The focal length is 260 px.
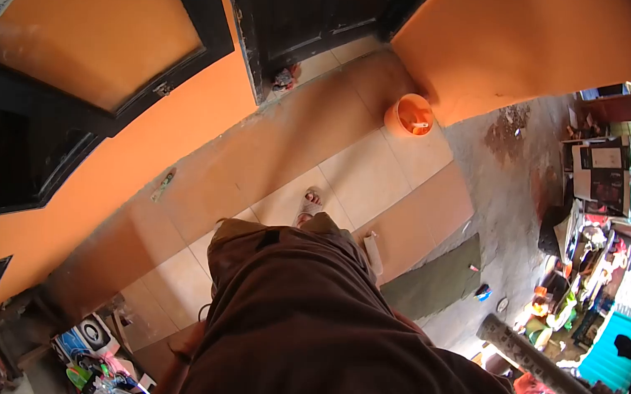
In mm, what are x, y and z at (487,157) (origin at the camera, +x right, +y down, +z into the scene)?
(1171, -266, 1439)

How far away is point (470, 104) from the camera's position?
1.084 metres

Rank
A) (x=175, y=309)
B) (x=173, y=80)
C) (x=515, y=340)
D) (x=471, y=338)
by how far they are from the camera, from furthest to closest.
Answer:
(x=471, y=338)
(x=515, y=340)
(x=175, y=309)
(x=173, y=80)

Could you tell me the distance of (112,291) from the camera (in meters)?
1.099

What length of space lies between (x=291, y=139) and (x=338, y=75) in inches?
16.88

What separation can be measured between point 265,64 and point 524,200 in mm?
2101

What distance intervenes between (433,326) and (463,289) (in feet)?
1.129

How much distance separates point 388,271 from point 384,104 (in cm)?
93.8

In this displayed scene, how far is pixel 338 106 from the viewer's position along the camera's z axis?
1.277 m

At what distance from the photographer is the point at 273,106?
1.233 m

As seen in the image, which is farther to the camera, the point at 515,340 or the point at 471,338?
the point at 471,338

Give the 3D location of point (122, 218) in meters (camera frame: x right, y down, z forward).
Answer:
(-1.080, 0.122, 1.131)

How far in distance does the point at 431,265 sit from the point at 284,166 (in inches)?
42.45

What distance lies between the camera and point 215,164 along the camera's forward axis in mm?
1217

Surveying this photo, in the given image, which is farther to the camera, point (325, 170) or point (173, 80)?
point (325, 170)

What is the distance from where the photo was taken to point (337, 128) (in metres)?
1.282

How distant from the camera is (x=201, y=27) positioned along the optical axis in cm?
37.4

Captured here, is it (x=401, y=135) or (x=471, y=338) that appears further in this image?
(x=471, y=338)

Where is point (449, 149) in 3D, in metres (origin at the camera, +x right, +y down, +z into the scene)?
(0.822, -0.288, 1.397)

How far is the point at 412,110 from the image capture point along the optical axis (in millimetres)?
1236

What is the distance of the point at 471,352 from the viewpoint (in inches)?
66.06

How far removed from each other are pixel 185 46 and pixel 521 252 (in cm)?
250.4

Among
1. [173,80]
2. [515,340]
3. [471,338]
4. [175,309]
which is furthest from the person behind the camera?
[471,338]
